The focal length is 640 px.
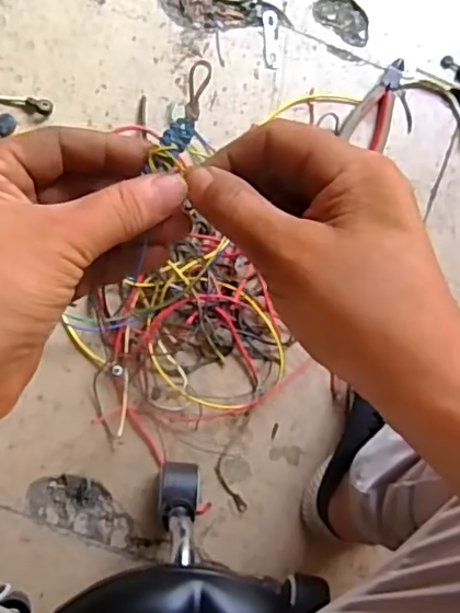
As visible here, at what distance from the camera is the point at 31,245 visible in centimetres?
21.3

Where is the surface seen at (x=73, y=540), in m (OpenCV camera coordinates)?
(-0.163, 0.241, 0.668)

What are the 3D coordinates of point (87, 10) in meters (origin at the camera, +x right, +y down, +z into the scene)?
(-0.158, -0.326, 0.684)

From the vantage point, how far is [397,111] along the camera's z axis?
73.4 cm

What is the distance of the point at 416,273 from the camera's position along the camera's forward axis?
0.733 ft

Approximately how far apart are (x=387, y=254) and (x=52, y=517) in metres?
0.56

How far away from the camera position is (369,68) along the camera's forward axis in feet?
2.40

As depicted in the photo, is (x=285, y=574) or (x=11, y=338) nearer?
(x=11, y=338)

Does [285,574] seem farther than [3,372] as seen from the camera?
Yes

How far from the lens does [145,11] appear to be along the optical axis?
694mm

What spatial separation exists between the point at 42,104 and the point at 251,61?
0.24 metres

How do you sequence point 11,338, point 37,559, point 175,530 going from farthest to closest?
point 37,559, point 175,530, point 11,338

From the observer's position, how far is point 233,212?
23.8 centimetres

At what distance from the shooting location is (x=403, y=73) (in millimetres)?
734

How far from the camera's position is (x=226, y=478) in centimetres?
69.6

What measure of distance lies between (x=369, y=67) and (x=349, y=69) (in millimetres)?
23

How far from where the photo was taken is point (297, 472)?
70.7cm

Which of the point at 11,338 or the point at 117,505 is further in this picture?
the point at 117,505

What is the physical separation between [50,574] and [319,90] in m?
0.59

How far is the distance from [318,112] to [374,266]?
54.3cm

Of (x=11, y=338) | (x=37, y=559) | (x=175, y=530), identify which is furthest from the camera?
(x=37, y=559)

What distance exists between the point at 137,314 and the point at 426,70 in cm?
43.2

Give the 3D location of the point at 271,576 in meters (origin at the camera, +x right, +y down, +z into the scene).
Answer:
(0.041, 0.282, 0.696)
